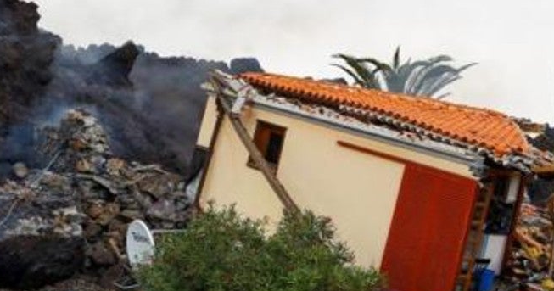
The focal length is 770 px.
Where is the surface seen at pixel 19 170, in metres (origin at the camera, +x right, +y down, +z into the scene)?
(-5.61, 0.56, 16.53)

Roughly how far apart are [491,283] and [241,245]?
586 centimetres

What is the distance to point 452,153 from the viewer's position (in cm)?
1373

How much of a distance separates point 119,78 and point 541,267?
47.4ft

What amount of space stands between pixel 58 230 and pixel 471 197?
7472 mm

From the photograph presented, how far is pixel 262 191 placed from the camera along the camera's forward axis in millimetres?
16249

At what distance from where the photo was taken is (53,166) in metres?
17.2

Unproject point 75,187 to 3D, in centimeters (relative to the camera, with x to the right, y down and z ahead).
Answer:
(-432, 91, 1629)

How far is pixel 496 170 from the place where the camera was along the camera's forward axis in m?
14.4

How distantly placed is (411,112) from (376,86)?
8.67m

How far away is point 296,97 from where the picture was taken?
16.7 meters

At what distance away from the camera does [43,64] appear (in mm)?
21024

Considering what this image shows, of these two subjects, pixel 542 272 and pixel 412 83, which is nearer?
pixel 542 272

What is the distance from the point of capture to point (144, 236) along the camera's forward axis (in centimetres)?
1302

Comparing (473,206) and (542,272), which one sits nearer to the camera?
(473,206)

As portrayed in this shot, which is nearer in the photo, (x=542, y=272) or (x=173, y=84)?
(x=542, y=272)

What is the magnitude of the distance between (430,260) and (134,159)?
8.43 meters

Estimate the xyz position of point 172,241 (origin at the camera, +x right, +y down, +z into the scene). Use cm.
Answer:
(-164, 150, 1207)

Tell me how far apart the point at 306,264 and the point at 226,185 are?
573 cm

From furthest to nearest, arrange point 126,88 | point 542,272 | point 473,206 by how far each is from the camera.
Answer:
point 126,88, point 542,272, point 473,206

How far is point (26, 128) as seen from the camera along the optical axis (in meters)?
18.6

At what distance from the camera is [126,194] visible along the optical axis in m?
16.4

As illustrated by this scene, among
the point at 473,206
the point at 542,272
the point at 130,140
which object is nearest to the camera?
the point at 473,206
